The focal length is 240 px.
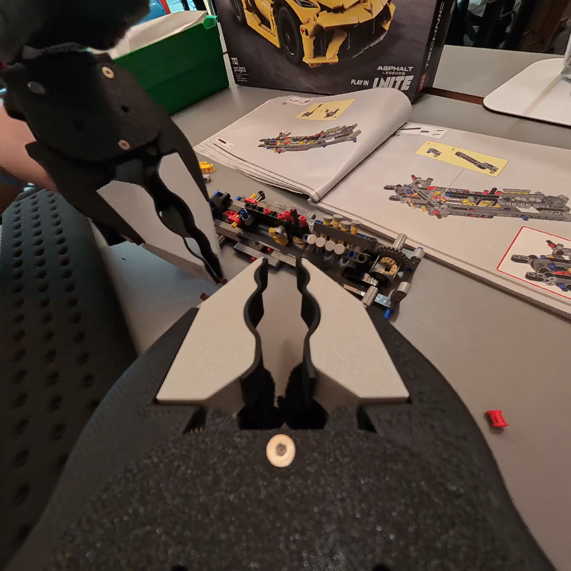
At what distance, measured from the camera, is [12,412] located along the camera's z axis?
170mm

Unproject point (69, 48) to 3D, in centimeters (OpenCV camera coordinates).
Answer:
(-12.1, -13.2, 13.4)

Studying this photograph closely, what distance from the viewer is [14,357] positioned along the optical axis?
0.20 m

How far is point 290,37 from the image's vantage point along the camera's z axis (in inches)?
15.22

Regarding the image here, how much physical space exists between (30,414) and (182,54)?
1.903ft

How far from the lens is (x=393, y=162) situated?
0.28 metres

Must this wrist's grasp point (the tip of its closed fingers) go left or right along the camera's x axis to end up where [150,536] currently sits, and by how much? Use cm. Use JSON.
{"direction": "left", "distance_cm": 2.1}

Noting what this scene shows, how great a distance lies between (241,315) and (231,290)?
0.02 metres

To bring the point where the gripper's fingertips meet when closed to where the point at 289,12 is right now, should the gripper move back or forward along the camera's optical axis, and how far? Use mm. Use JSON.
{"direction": "forward", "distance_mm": 210}

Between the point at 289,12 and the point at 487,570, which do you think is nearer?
the point at 487,570

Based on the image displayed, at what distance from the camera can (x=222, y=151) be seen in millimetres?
371

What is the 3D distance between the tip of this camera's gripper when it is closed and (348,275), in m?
0.07

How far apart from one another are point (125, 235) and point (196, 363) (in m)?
0.13

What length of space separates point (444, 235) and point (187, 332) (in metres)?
0.22

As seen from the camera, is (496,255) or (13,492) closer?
(13,492)

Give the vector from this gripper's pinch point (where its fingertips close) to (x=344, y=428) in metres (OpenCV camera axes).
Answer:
(0.015, 0.049, -0.096)

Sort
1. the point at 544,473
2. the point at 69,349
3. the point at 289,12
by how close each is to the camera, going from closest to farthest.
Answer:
1. the point at 544,473
2. the point at 69,349
3. the point at 289,12

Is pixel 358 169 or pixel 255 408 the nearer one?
pixel 255 408

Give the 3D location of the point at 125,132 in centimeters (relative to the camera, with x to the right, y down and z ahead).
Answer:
(-10.4, -9.9, 15.6)

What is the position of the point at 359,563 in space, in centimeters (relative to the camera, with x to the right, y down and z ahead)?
(1.1, 4.3, 3.7)

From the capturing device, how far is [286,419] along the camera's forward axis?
0.16 metres

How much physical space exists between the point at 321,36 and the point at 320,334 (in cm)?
47.7

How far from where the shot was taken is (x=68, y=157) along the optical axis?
14.1cm

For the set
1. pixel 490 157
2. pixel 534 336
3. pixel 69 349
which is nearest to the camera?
pixel 534 336

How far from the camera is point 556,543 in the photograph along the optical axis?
109mm

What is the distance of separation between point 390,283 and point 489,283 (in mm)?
76

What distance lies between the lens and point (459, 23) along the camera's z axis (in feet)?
5.45
